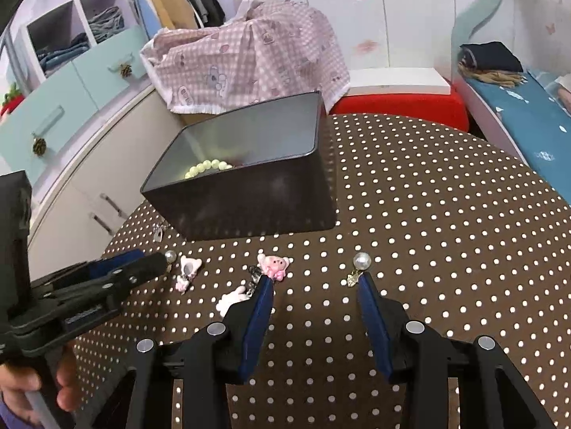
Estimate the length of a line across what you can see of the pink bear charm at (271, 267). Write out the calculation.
True size: about 1.9 cm
Edges: (258, 265), (286, 270)
Apparent size = sqrt((286 - 258)^2 + (270 - 265)^2) = 28 px
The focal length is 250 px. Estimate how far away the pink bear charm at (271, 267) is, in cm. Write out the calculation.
Depth = focal length * true size / apparent size = 250 * 1.9 / 28 = 17.0 cm
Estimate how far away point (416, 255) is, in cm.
15.2
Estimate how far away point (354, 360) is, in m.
0.122
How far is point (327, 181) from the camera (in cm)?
15.2
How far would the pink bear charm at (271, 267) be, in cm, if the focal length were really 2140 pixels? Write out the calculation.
Depth = focal length * true size / apparent size = 2140 * 1.9 / 28 = 145.2 cm
